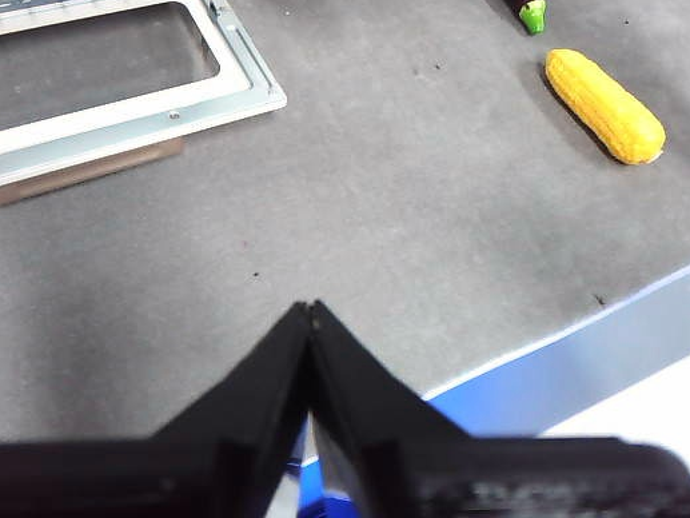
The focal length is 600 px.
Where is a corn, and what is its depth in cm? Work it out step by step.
Pixel: (631, 131)
Edge pixels: (549, 52), (656, 158)
Span in pixels = sqrt((656 - 549)^2 + (158 - 52)^2) = 151 px
Actual span: about 13.6 cm
Depth = focal length * actual span / span in pixels = 600 * 13.6 / 151 = 54.0 cm
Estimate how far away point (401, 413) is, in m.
0.08
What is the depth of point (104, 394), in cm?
37.8
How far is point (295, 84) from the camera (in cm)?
52.7
